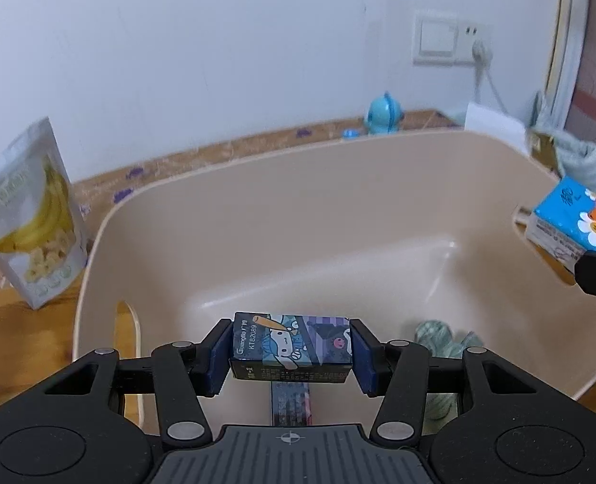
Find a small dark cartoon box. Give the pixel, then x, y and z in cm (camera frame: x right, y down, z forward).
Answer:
(290,346), at (-0.3, 3.9, 13.0)

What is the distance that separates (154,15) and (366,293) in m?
0.413

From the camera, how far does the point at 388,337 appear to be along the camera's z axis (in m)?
0.260

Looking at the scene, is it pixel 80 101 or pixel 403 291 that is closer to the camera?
pixel 403 291

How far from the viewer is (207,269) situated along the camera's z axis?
0.274 m

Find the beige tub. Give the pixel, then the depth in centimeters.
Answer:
(339, 197), 26.9 centimeters

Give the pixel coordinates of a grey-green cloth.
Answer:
[434,336]

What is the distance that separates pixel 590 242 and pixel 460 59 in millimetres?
545

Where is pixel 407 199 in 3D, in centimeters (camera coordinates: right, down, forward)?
(9.3, -3.6, 28.9)

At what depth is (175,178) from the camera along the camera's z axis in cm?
22.0

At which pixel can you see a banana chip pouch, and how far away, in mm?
[30, 212], 256 mm

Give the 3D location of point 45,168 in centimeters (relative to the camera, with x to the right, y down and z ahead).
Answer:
(-24.0, -7.0, 27.0)

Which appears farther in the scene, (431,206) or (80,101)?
(80,101)

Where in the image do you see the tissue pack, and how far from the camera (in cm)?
(587, 221), 11.8 cm

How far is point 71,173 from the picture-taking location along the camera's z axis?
17.88 inches

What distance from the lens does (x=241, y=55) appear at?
43.2 centimetres

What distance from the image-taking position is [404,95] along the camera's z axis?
0.547m

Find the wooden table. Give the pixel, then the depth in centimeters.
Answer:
(21, 336), 26.6 centimeters

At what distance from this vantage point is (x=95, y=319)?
0.153 metres

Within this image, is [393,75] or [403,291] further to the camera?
[393,75]

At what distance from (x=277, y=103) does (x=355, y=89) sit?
0.126m

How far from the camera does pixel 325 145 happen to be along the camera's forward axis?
24.0 centimetres

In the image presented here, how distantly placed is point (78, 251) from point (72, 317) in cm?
7.7
